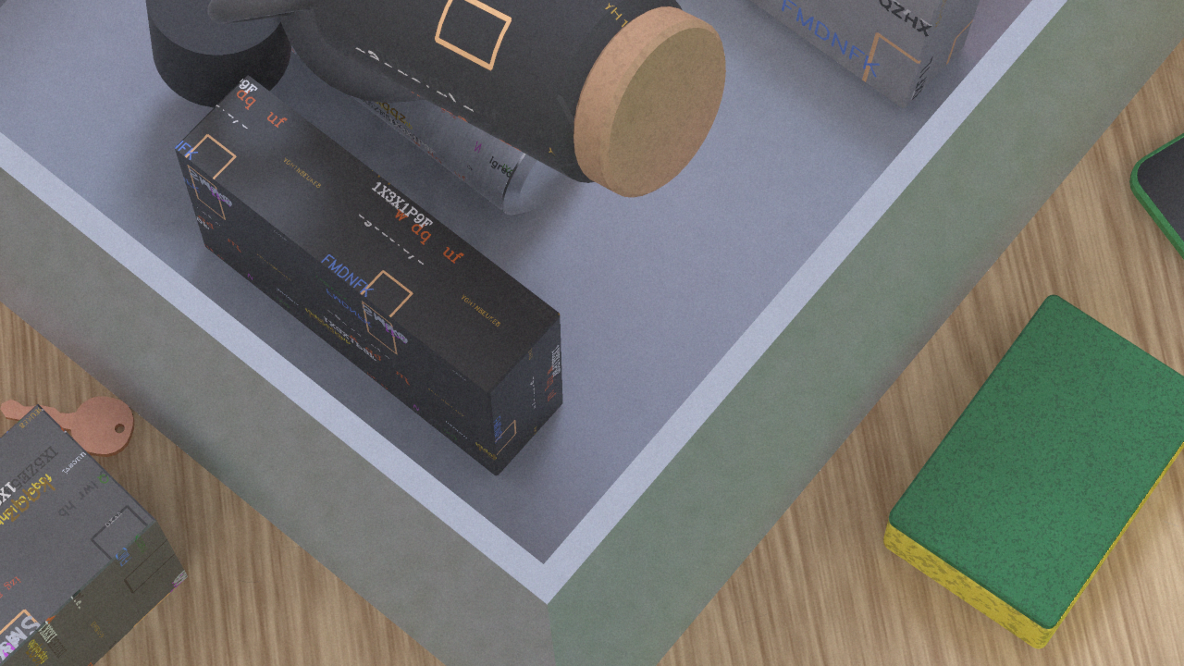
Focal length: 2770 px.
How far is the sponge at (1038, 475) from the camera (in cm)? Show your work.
Real size ≈ 11.7 cm
Edges: (956, 594), (1131, 343)
Size in the image = √((1131 − 956)² + (594 − 343)²) = 306 px
Distance from the camera = focal length × real size ÷ size in the image = 2770 × 11.7 ÷ 306 = 105.9 cm
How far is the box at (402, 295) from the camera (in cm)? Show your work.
Real size ≈ 17.6 cm
Edges: (191, 129), (551, 413)
Size in the image = √((551 − 191)² + (413 − 129)²) = 459 px
Distance from the camera = focal length × real size ÷ size in the image = 2770 × 17.6 ÷ 459 = 106.2 cm
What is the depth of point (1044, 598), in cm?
102.2
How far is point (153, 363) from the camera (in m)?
0.982
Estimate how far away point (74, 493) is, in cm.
100.7
